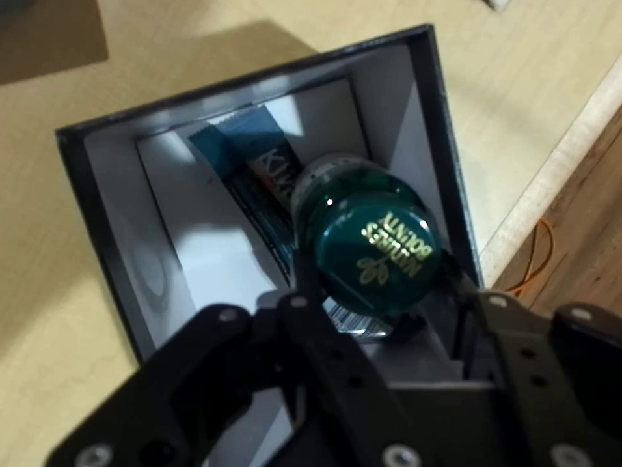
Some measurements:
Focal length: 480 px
The bottle at 375,253 from the surface at 139,415, distance? Round it. 9 cm.
Give me the depth of the surface at 257,245. Round it. 26 cm.
Please report the distance between the lens and the bottle at 375,253. Round it. 15 cm.
How far does the camera sit from the surface at 6,390? Round it. 26 cm.
Distance between the surface at 172,204 and the surface at 6,390 please
Round it. 14 cm.
Work out how far the surface at 385,76 is from the surface at 188,170. Round it. 11 cm.
Now find how far the surface at 257,245 is from the surface at 392,161. Round it. 9 cm.
Is the surface at 139,415 nearer to the camera than the surface at 392,161, or the other way round? The surface at 139,415.
